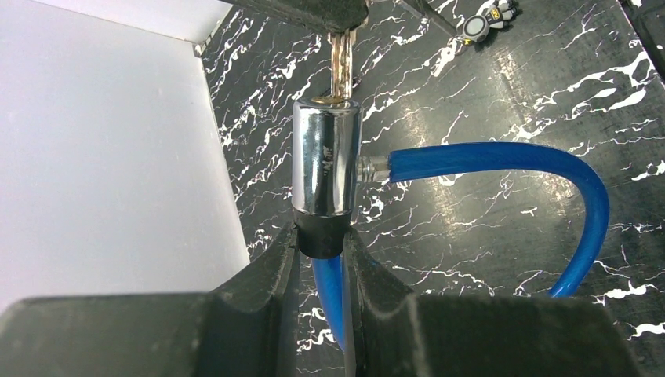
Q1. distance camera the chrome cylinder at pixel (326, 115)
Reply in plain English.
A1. It's roughly 10.7 cm from the lens.

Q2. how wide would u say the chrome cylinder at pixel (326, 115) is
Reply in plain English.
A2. Maybe 2.3 cm.

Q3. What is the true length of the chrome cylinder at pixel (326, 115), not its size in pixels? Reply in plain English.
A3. around 4.1 cm

